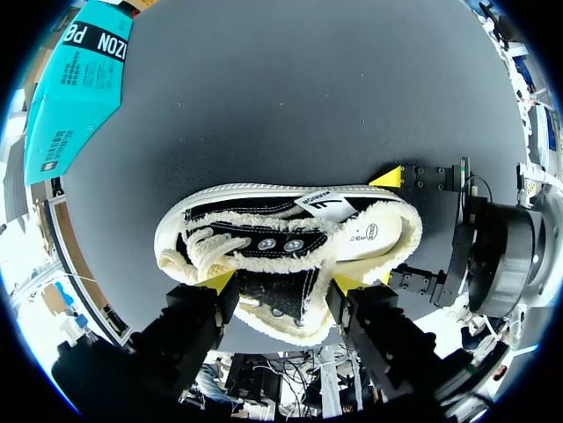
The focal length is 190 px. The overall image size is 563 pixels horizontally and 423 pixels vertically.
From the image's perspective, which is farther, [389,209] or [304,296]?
[389,209]

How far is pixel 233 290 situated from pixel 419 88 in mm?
266

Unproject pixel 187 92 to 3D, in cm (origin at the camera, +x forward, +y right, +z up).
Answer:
(15.9, -10.7, 12.9)

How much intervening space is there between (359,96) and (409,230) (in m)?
0.137

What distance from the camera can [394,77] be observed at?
13.9 centimetres

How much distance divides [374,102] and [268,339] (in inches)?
13.61

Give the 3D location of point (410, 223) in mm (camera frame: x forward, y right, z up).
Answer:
(136, 112, -14)

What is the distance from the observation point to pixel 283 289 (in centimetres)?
10.2

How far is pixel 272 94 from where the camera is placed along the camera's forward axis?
157 millimetres

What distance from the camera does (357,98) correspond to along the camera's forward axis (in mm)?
151

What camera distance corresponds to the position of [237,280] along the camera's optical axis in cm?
10.9

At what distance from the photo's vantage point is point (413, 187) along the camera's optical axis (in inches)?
5.26

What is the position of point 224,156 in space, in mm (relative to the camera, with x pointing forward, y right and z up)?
(175, -58, 51)

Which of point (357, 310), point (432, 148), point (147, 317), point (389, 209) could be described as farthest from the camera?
point (147, 317)

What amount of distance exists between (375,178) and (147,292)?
38.7 cm

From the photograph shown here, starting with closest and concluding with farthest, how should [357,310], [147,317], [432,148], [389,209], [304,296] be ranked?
[357,310]
[304,296]
[389,209]
[432,148]
[147,317]

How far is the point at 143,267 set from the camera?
0.224 m

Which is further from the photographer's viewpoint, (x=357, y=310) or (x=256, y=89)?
(x=256, y=89)

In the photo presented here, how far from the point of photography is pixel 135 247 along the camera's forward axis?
216mm

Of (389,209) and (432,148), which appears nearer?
(389,209)

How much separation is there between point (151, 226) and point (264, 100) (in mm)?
209

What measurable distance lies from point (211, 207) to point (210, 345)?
10.6 centimetres

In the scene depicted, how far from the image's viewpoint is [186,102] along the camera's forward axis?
0.162 metres
